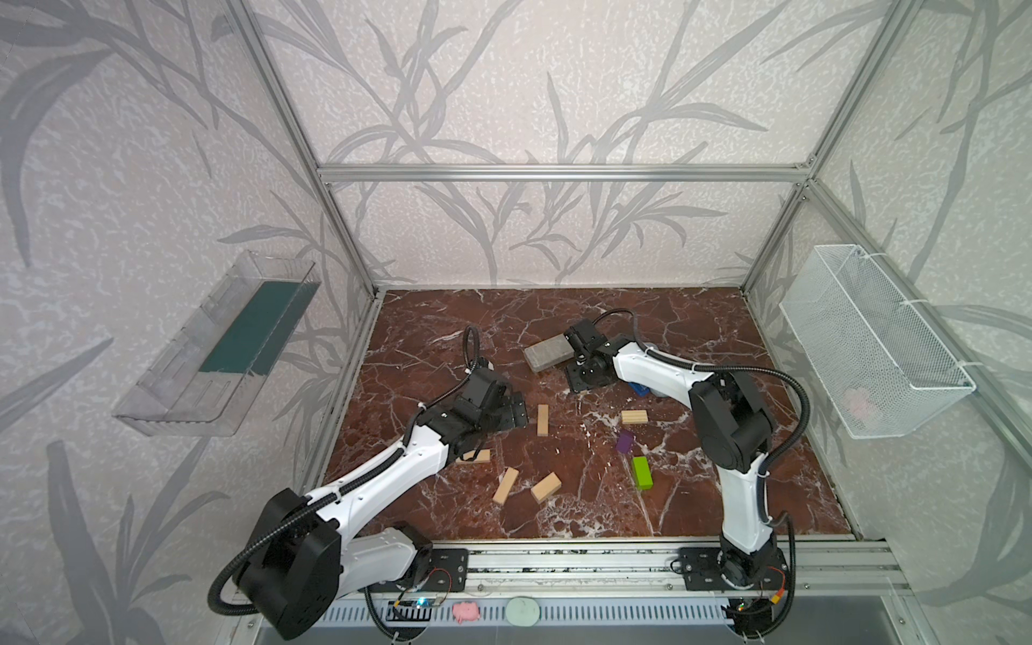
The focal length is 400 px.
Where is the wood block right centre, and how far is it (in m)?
(629, 416), 0.958 m
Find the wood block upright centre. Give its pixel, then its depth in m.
(544, 426), 0.940 m
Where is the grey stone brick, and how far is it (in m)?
(558, 349), 1.054 m
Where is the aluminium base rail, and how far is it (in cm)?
(550, 571), 76.3 cm
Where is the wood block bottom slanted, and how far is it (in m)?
(511, 474), 0.867 m
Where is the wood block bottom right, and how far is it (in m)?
(552, 483), 0.838 m
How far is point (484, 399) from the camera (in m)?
0.65
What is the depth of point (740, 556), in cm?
65.2
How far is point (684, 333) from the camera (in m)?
1.14
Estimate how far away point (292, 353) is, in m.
0.91
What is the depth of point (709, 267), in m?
1.24
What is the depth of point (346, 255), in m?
1.13
